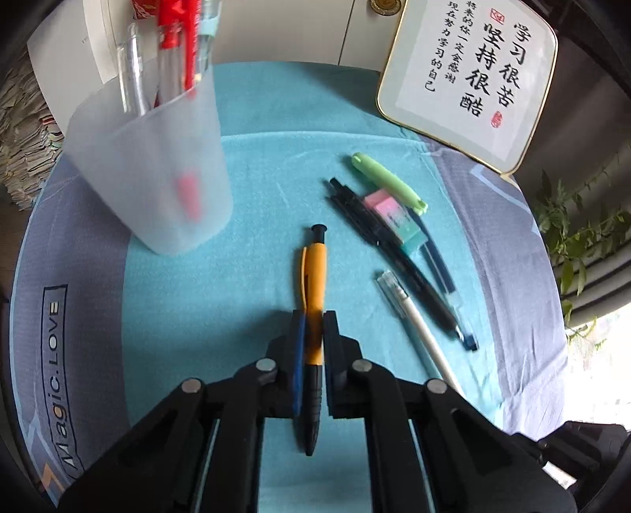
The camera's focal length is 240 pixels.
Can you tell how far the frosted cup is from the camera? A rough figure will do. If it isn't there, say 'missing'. about 3 in
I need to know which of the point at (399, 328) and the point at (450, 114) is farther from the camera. the point at (450, 114)
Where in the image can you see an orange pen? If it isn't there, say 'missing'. (316, 276)
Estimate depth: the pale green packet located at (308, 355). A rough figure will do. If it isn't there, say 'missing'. missing
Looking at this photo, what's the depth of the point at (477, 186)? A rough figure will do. about 8 in
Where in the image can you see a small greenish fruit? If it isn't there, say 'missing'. missing
